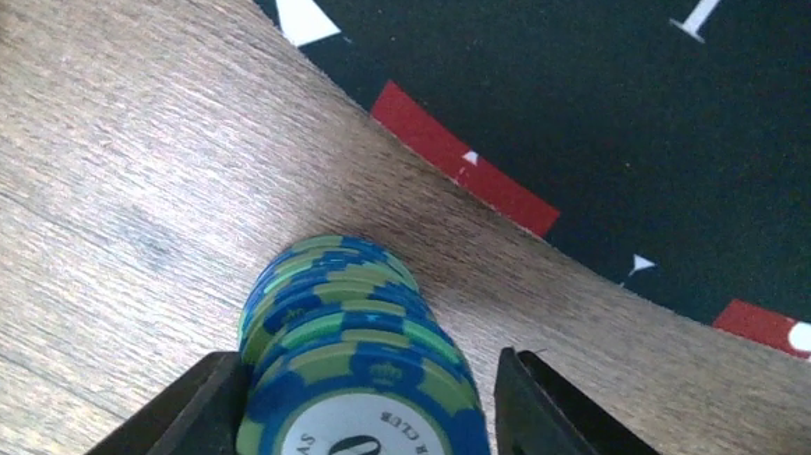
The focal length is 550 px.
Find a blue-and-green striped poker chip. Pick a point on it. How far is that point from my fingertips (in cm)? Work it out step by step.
Where the fingertips would meet: at (370, 383), depth: about 9.5 cm
Blue-and-green striped poker chip: at (359, 431), depth: about 7.9 cm
Ahead = object depth - fingertip depth = 7.9 - 9.5 = -1.6 cm
Right of the fingertips: about -0.2 cm
Down from the fingertips: about 0.1 cm
Straight-line distance = sqrt(ahead^2 + right^2 + down^2) = sqrt((-1.6)^2 + (-0.2)^2 + 0.1^2) = 1.6 cm
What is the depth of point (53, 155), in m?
0.119
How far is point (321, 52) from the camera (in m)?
0.108
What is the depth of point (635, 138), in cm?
10.7
